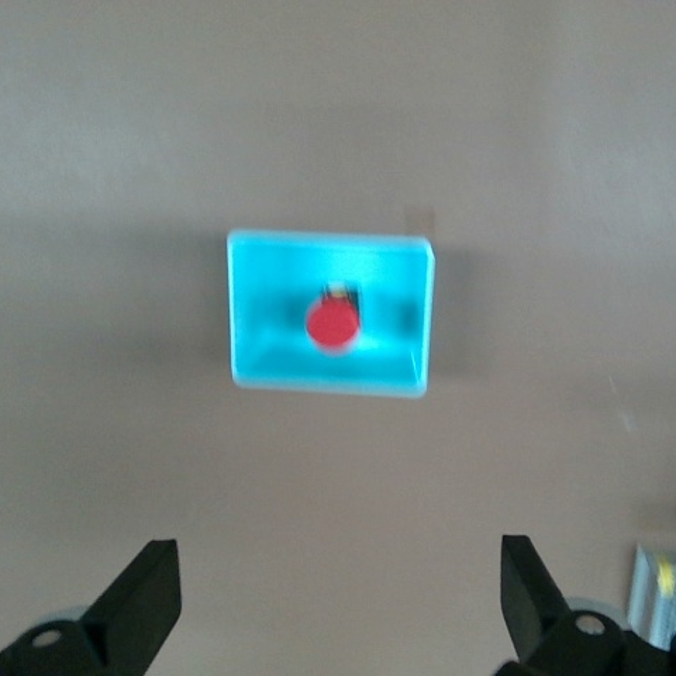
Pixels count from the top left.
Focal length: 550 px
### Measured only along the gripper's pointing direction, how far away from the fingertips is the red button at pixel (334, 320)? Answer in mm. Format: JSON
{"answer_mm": 227}

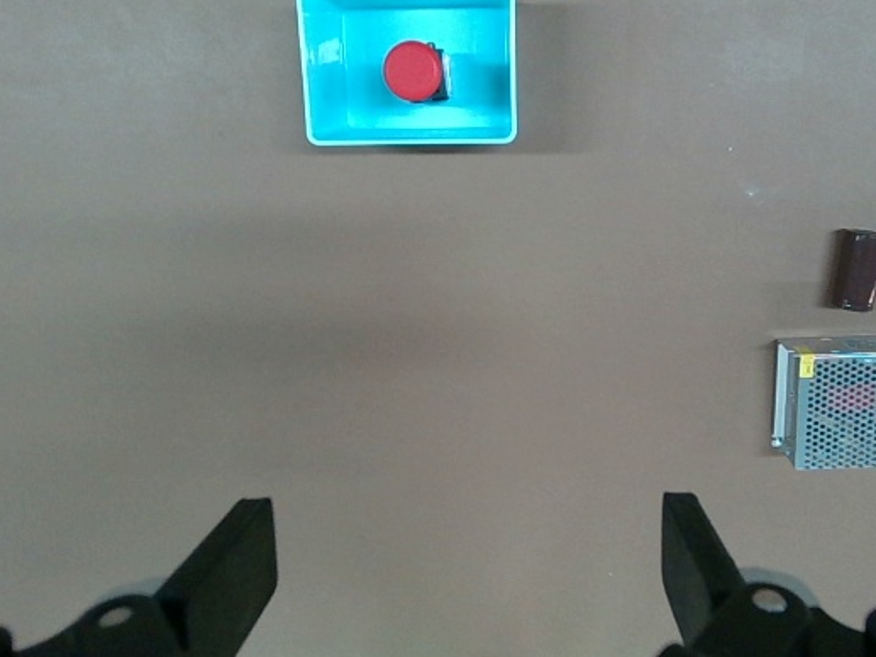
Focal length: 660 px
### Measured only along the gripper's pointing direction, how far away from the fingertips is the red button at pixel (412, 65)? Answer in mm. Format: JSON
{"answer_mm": 281}

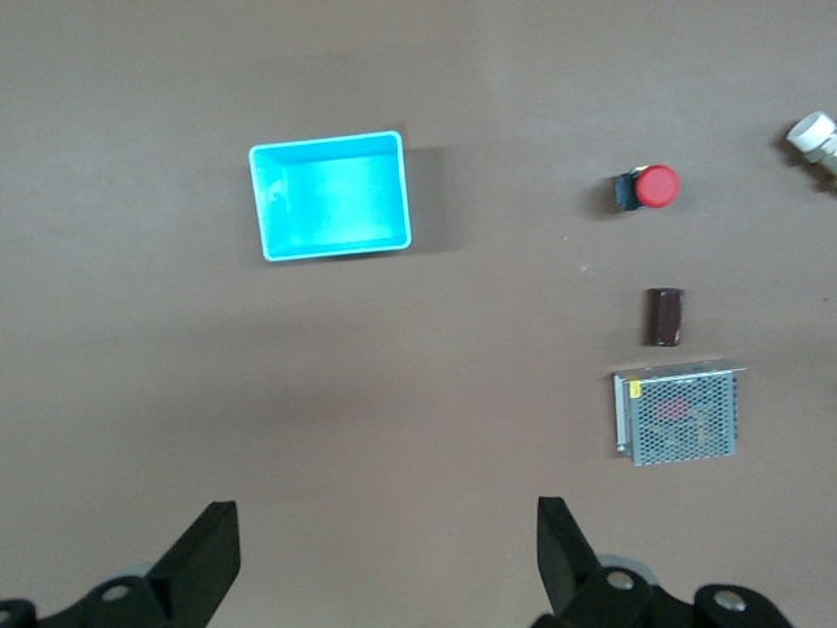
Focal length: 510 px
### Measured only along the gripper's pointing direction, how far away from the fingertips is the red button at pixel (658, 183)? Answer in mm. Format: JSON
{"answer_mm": 316}

